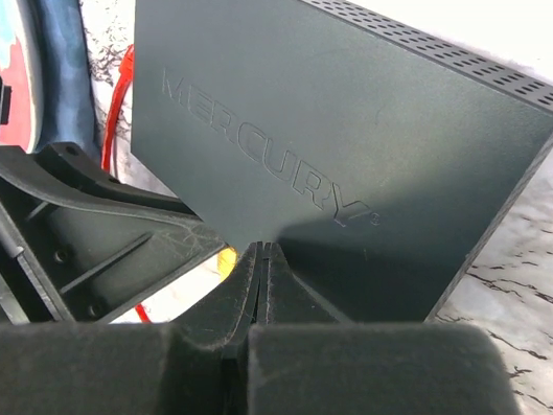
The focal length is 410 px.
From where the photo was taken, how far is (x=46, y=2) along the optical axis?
0.837 ft

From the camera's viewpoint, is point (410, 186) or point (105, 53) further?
point (105, 53)

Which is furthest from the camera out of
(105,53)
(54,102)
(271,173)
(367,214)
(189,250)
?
(54,102)

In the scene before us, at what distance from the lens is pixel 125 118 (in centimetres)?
25.6

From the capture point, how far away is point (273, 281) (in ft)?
0.341

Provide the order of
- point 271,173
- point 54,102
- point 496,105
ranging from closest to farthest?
point 496,105
point 271,173
point 54,102

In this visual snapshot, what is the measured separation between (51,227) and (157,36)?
0.099 meters

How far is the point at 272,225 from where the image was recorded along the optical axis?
5.83 inches

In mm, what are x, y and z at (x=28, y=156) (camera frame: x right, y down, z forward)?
(-123, -26, 204)

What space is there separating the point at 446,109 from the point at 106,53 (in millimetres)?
224

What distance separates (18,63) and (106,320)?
251 millimetres

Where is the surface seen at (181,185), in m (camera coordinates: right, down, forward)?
(-0.043, -0.010, 0.185)

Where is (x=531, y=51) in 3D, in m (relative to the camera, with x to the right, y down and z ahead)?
(0.063, -0.039, 0.099)

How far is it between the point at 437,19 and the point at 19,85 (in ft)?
1.136

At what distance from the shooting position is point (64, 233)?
18.8 cm

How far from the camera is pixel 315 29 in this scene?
110 millimetres

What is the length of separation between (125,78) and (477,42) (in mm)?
187

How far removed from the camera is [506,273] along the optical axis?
12.1 centimetres

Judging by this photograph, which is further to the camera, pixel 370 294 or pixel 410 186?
pixel 370 294

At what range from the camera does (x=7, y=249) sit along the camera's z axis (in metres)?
0.187

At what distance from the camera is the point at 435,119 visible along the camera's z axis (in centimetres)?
9.5

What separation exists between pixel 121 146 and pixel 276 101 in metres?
0.177

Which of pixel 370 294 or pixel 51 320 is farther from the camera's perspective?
pixel 51 320
